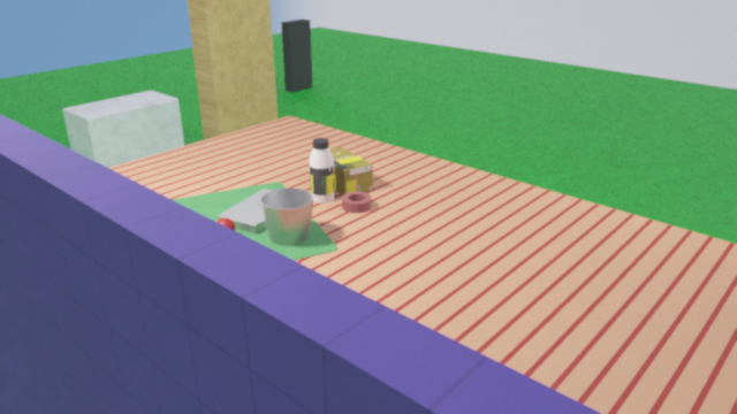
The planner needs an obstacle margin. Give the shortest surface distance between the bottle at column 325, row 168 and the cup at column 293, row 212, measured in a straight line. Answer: 4 inches
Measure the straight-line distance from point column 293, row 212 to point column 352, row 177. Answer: 9 inches
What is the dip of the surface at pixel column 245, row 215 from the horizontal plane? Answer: 0 degrees
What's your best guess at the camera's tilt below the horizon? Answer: 25 degrees
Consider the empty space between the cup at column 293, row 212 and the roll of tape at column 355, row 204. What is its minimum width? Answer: 4 inches
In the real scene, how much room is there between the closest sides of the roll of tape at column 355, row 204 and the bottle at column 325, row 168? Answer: 1 inch
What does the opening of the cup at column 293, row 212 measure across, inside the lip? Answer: 3 inches
